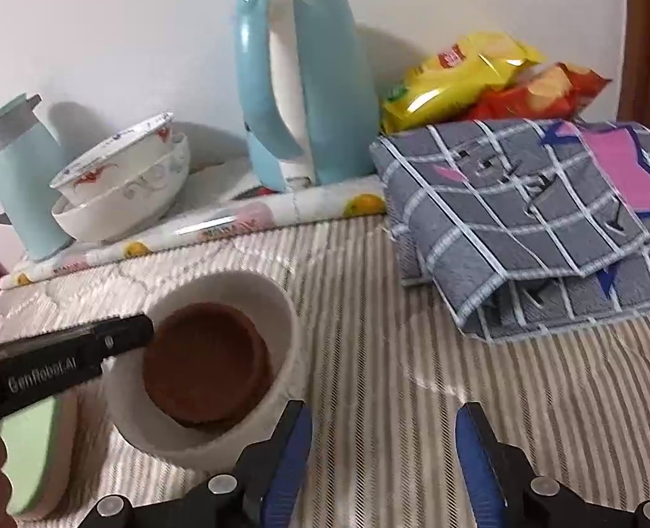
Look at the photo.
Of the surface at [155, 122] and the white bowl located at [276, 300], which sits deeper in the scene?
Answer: surface at [155, 122]
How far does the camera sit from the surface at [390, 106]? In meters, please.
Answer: 0.374
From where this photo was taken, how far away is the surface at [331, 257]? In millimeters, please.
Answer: 315
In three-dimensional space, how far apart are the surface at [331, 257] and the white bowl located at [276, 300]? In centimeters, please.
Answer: 10.9
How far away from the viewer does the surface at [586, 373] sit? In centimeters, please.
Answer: 18.8
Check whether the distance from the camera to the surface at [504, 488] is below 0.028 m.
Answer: nope
